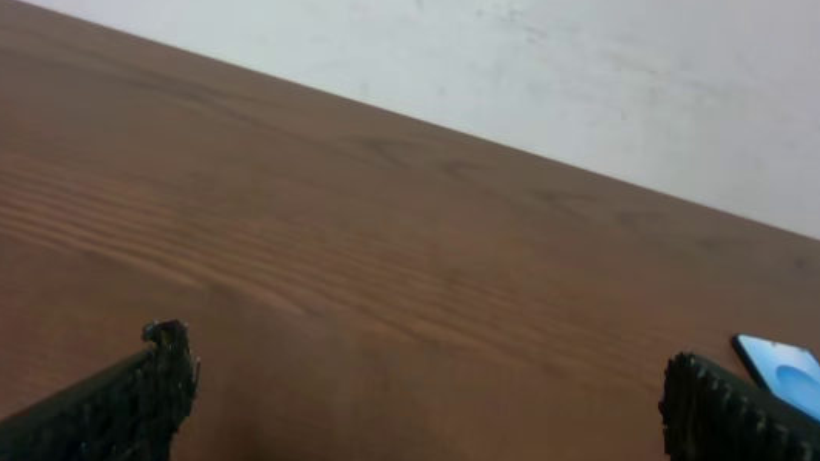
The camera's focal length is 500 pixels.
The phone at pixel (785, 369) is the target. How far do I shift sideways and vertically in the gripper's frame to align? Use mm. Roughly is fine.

right by 290, down by 226

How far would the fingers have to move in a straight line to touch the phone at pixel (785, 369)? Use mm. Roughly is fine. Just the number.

433

